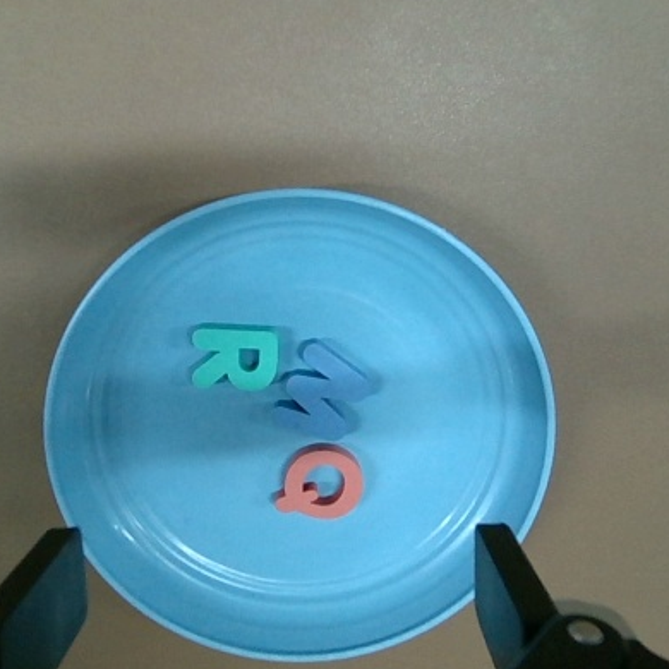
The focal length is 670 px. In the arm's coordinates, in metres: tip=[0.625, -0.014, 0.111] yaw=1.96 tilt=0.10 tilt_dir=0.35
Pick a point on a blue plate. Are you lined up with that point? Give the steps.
Blue plate: pixel (386, 359)
Where the gripper would land: (295, 386)
Error right in the image ≈ 0.037 m
Error up in the image ≈ 0.009 m
Image right, in the arm's axes = (cos(yaw), sin(yaw)) = (cos(1.96), sin(1.96)) = (-0.379, 0.925)
Image up, in the arm's axes = (-sin(yaw), cos(yaw)) = (-0.925, -0.379)
Move = error right × image right + error up × image up = 0.037 × (-0.379, 0.925) + 0.009 × (-0.925, -0.379) = (-0.022, 0.031) m
Target = tip + move = (0.625, -0.014) + (-0.022, 0.031) = (0.603, 0.017) m
Distance to move = √((-0.022)² + 0.031²) = 0.038 m
Lined up (within 0.02 m)? 0.038 ≥ 0.02, so no
